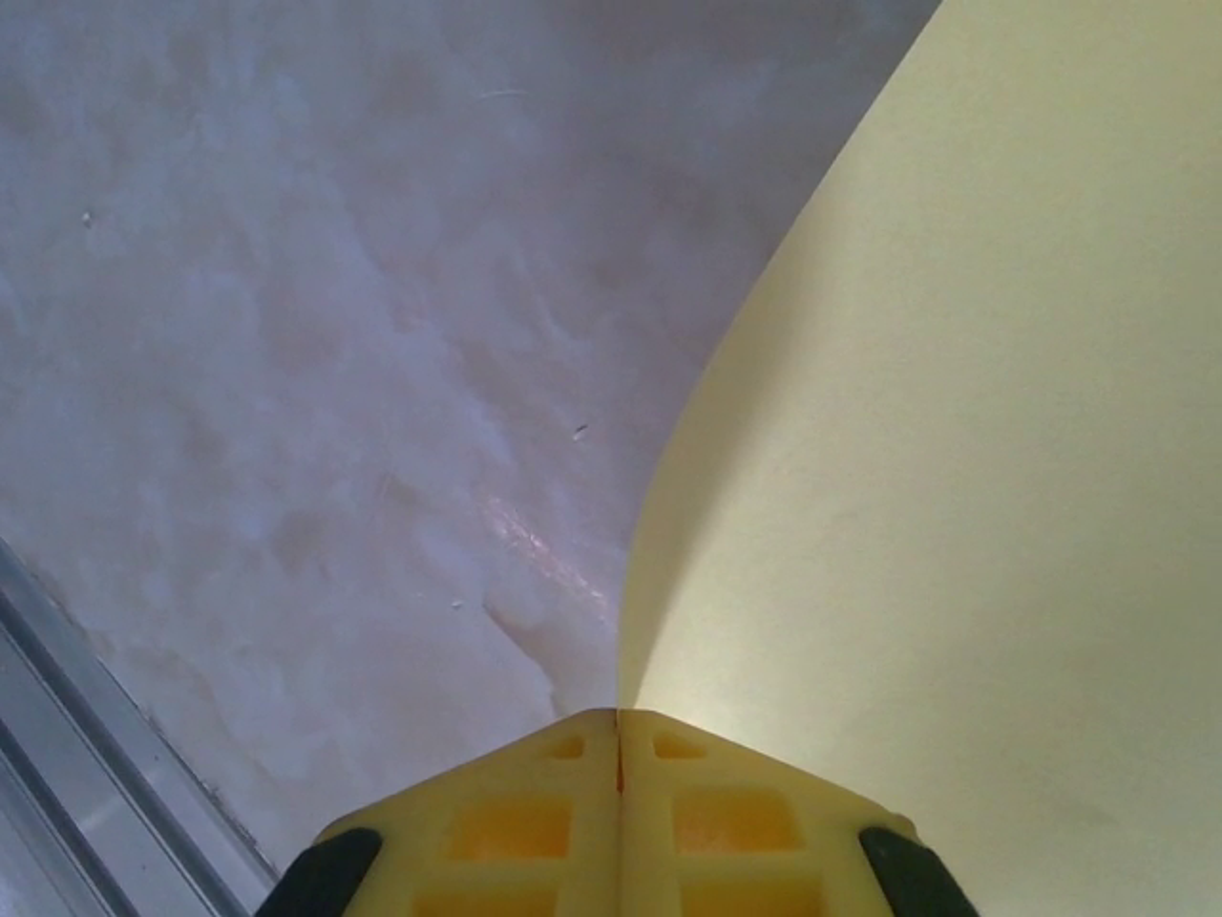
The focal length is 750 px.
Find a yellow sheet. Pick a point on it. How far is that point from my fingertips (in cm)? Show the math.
Where the fingertips would meet: pixel (616, 750), depth: about 9.3 cm
Yellow sheet: pixel (927, 564), depth: about 11.0 cm
Ahead = object depth - fingertip depth = 11.0 - 9.3 = 1.7 cm
Right of the fingertips: about 4.6 cm
Down from the fingertips: about -2.1 cm
Total distance = sqrt(ahead^2 + right^2 + down^2) = sqrt(1.7^2 + 4.6^2 + (-2.1)^2) = 5.3 cm
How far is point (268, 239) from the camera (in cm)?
16.1
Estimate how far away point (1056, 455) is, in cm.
10.2
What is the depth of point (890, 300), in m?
0.110
